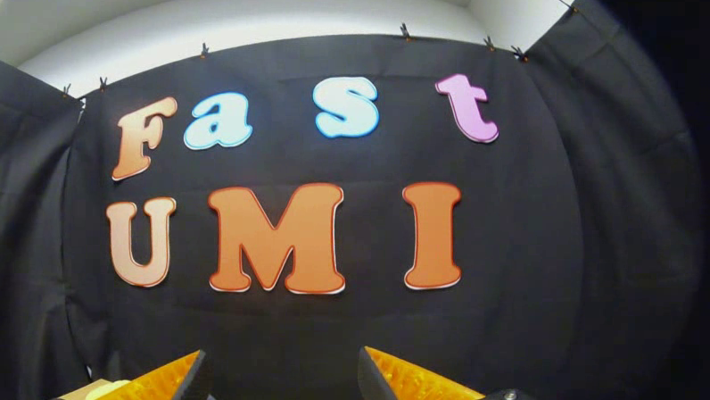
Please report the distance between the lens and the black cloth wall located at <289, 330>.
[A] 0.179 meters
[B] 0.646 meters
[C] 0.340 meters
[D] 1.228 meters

B

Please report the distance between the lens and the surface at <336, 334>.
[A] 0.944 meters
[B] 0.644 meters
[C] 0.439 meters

B

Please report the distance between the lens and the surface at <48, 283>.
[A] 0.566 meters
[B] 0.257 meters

A

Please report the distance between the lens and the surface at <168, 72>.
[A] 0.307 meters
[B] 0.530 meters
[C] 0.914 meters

C

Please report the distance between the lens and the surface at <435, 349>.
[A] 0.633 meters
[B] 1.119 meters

A

